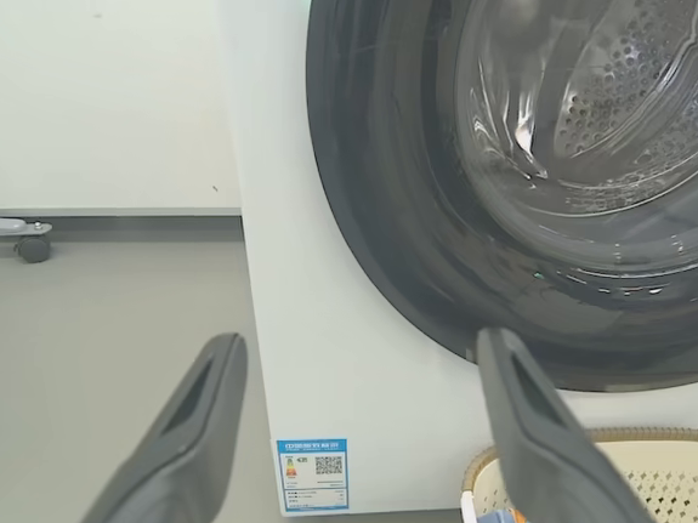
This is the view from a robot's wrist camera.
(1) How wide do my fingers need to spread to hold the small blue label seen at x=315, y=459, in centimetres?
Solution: 6.4 cm
